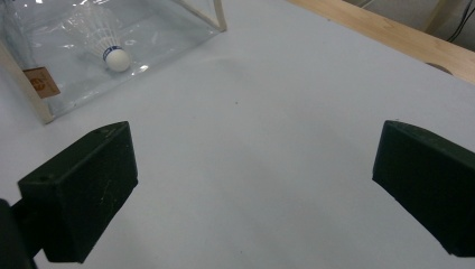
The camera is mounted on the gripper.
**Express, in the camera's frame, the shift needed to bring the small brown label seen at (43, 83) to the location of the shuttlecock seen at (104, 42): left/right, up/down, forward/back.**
1.1 cm right / 7.3 cm up / 8.8 cm forward

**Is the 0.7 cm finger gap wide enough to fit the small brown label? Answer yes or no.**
no

